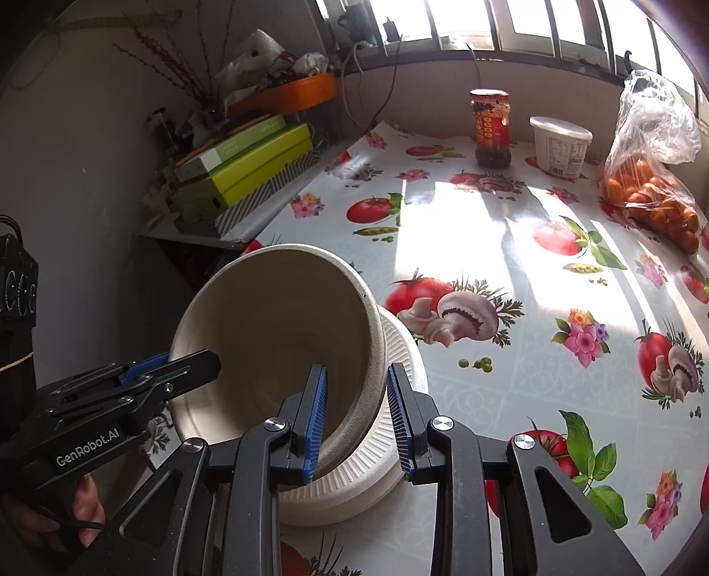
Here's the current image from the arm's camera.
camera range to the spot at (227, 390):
15.9 centimetres
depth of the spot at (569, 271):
20.8 centimetres
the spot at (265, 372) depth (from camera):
17.3 centimetres
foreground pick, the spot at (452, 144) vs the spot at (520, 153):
the spot at (520, 153)
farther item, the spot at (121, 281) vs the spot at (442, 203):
the spot at (121, 281)
